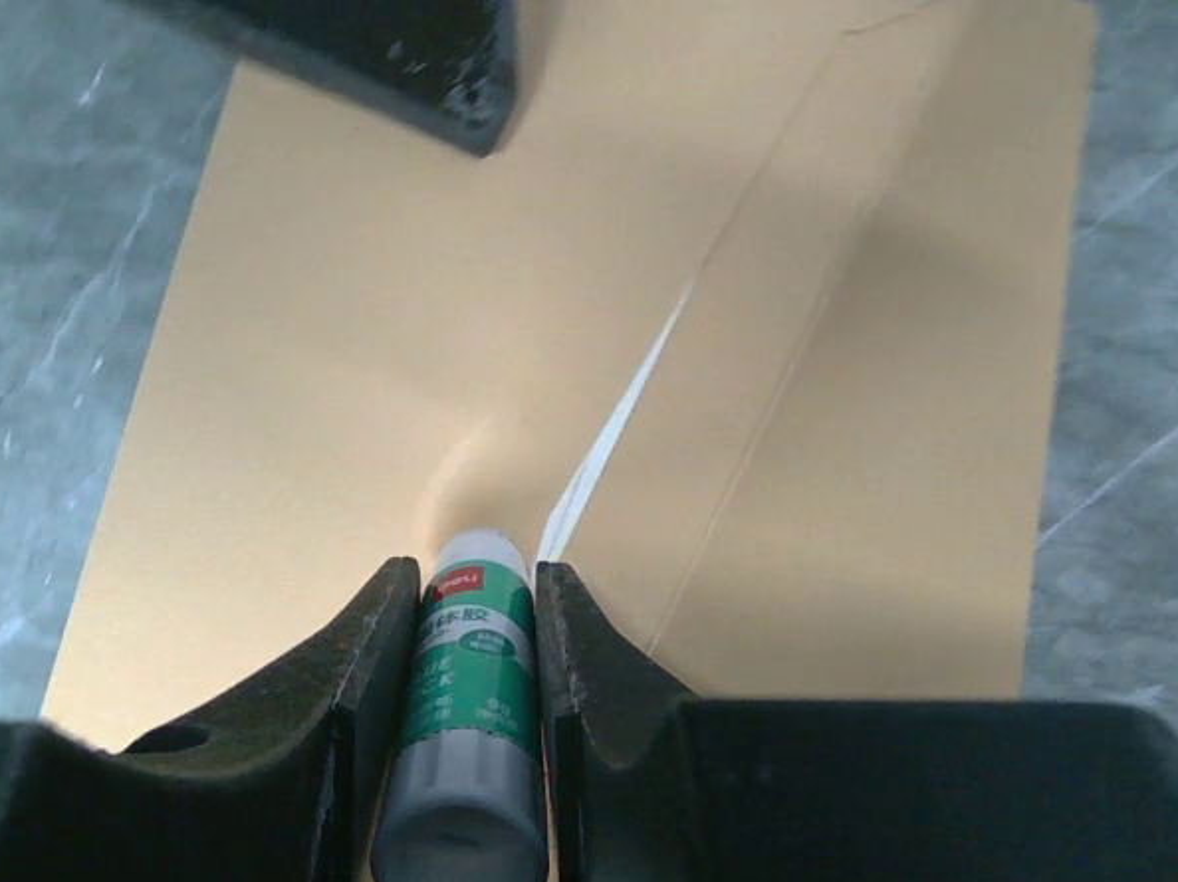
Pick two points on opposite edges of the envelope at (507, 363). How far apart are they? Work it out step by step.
True span ≈ 16.7 cm
Endpoints: (140, 385), (1057, 332)
Span in the image = sqrt((1057 - 140)^2 + (385 - 332)^2) = 919 px
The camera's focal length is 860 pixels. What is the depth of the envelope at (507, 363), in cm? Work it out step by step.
Depth = focal length * true span / span in the image = 860 * 16.7 / 919 = 15.6 cm
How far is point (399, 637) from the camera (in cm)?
11.4
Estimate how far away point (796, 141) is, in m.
0.144
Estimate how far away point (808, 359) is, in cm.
15.2
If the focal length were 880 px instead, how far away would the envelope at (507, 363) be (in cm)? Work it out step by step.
Depth = focal length * true span / span in the image = 880 * 16.7 / 919 = 16.0 cm
